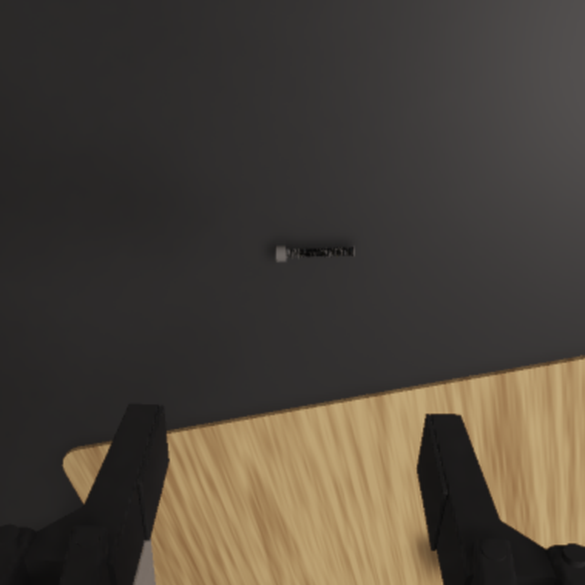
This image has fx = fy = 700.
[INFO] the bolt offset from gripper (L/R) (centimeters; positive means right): 1
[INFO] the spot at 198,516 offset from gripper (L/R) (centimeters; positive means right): -5
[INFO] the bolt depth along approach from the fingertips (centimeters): 11
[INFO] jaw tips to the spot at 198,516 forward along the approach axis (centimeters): 11
